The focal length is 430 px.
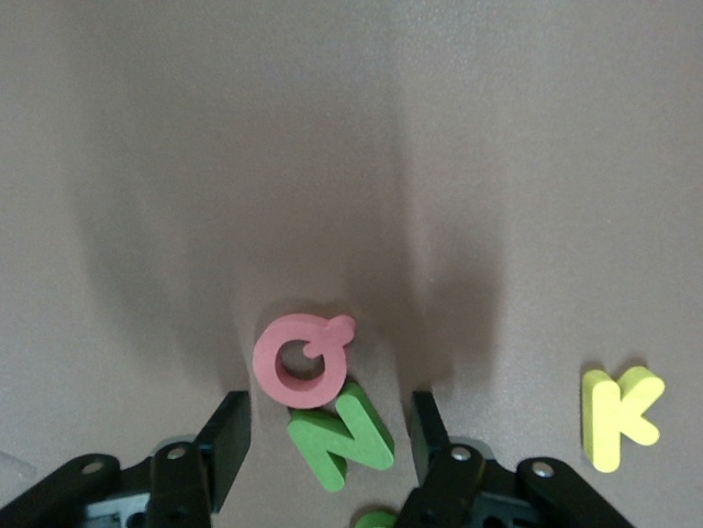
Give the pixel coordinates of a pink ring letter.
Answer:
(299, 359)

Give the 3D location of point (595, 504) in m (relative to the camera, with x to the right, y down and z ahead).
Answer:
(0.053, 0.052, 0.093)

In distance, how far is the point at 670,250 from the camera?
133 millimetres

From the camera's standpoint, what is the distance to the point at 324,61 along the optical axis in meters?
0.132

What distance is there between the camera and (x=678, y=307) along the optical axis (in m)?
0.136

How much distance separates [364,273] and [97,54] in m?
0.113

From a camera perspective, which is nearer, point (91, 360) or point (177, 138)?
point (177, 138)

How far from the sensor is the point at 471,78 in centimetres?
12.9

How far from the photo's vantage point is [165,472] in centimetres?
10.6

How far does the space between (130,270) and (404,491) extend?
130 millimetres

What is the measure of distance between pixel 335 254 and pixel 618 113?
0.317 ft

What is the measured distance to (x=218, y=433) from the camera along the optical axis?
0.127 meters

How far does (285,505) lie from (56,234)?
0.436 feet

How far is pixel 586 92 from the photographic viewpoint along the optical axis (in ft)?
0.414

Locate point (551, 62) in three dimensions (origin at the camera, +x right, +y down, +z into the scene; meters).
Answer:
(0.058, -0.061, 0.125)

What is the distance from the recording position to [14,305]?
0.160m
